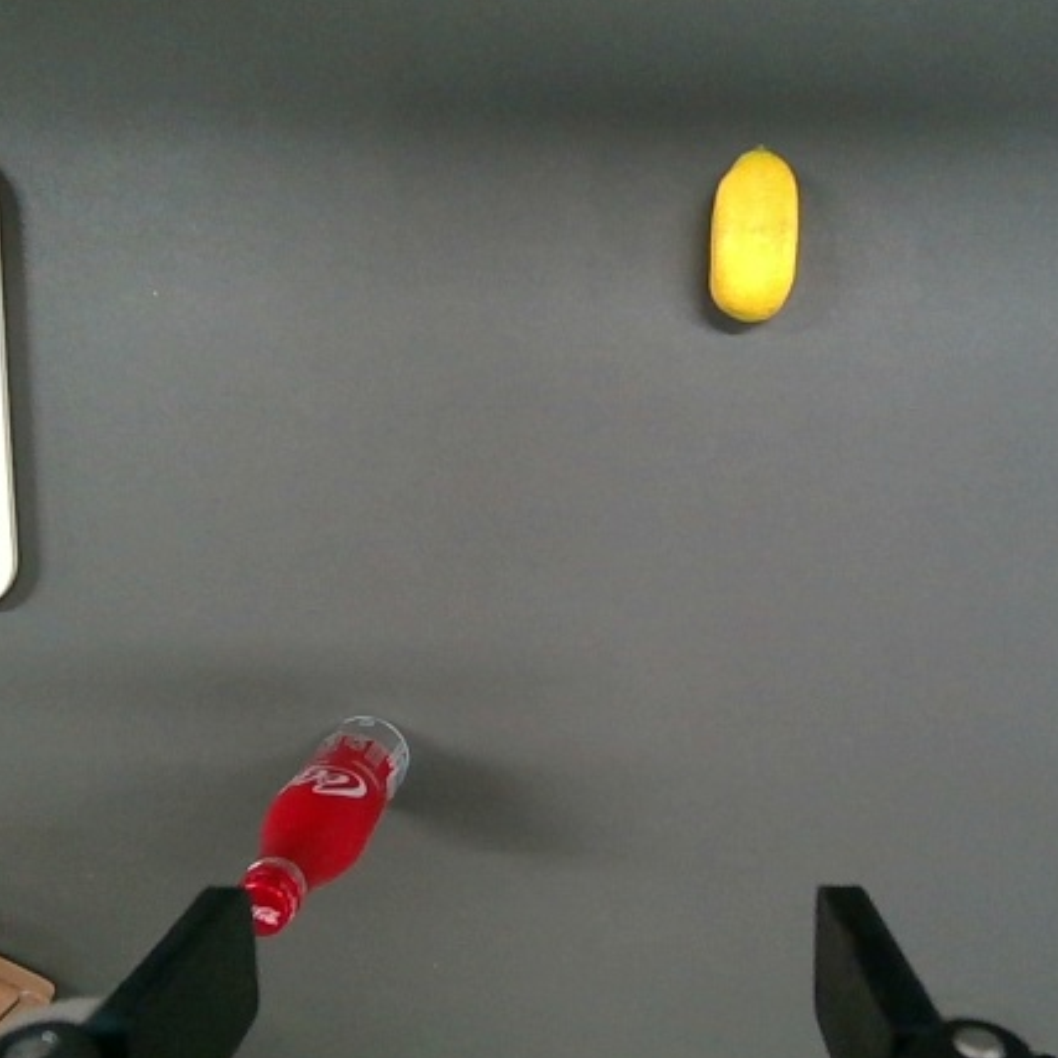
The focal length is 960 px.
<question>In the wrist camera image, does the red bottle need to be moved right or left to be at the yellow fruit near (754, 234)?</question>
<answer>Right.</answer>
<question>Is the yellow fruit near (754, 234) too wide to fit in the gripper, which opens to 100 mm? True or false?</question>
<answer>False.</answer>
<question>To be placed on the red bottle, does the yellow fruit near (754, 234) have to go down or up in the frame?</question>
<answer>Down.</answer>
